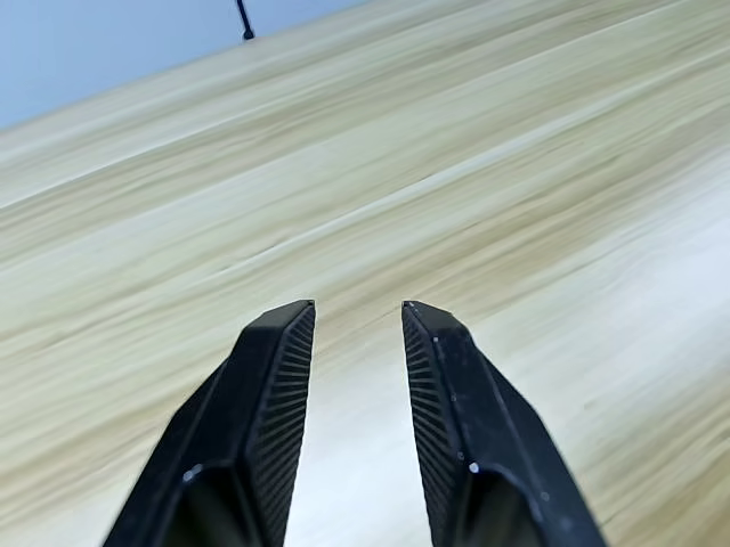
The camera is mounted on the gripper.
**Question:** depth from camera for point 230,272
(in inches)
**Answer:** 10.7

**Question:** How far off is point 112,217 from whoever took this picture (inches)?
**Answer:** 13.5

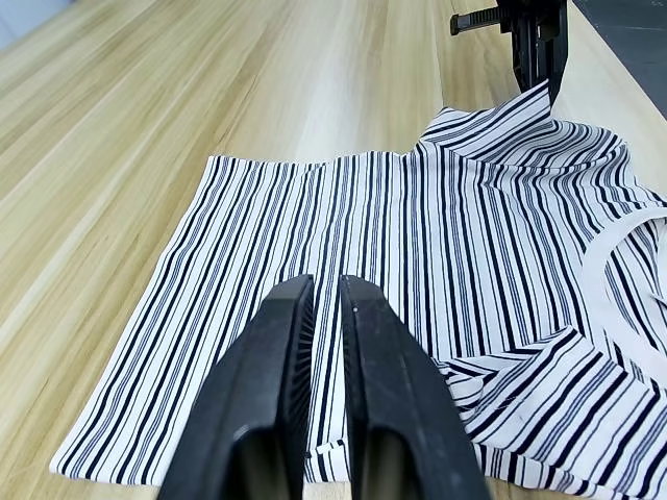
**Question:** depth from camera for point 579,213
(in inches)
**Answer:** 10.7

**Question:** How far off is point 100,90 from whoever took this picture (inches)?
**Answer:** 19.0

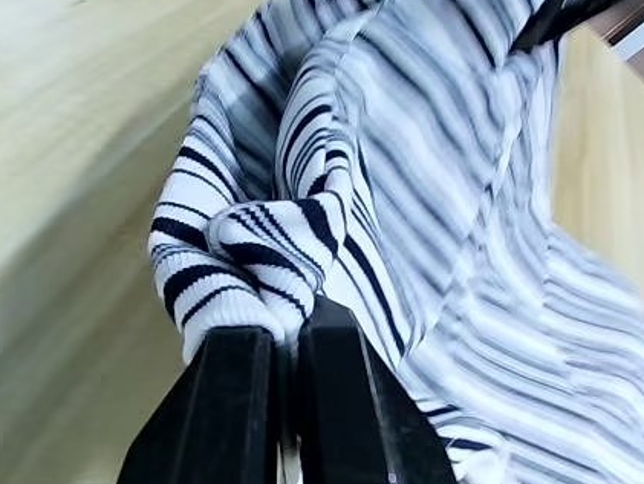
**Question:** depth from camera for point 165,58
(in inches)
**Answer:** 8.0

**Question:** How far off is point 72,190 from whoever took this picture (inches)?
**Answer:** 5.9

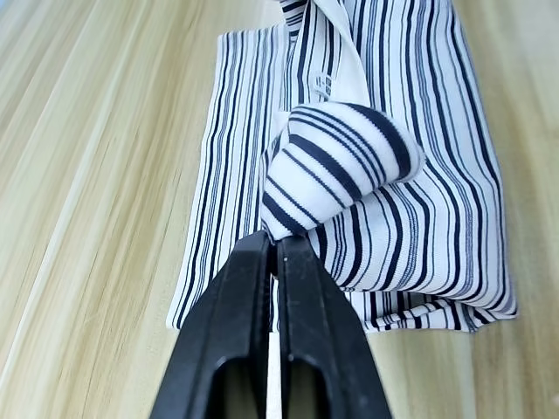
**Question:** depth from camera for point 517,330
(in inches)
**Answer:** 5.5

**Question:** How far off is point 146,135 from whoever took this picture (inches)?
**Answer:** 11.3

